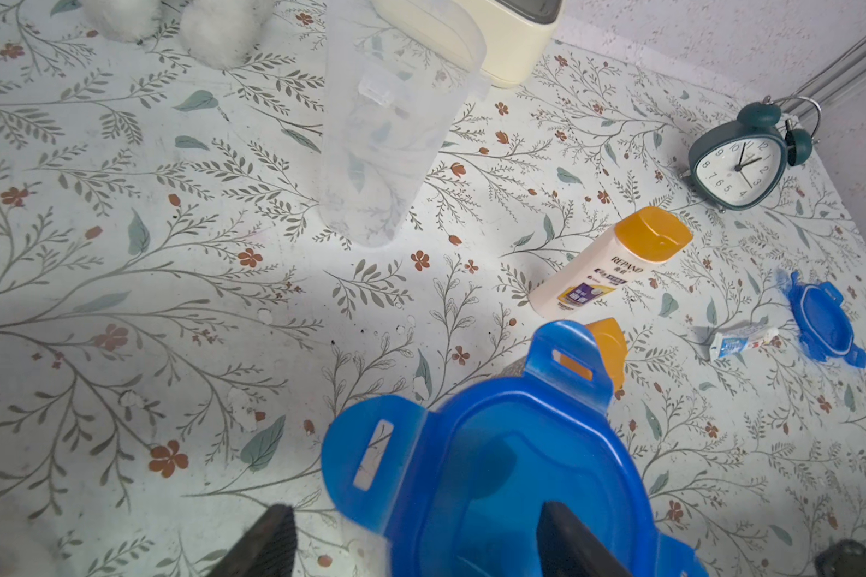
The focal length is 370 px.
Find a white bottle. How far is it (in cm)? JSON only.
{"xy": [649, 235], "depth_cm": 21.7}
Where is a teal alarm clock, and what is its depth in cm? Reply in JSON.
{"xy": [740, 158], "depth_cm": 41.1}
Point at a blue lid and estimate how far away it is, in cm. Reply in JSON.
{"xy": [474, 474], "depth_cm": 10.1}
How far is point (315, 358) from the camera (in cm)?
24.4
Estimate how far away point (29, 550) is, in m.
0.17
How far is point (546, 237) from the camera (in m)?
0.34
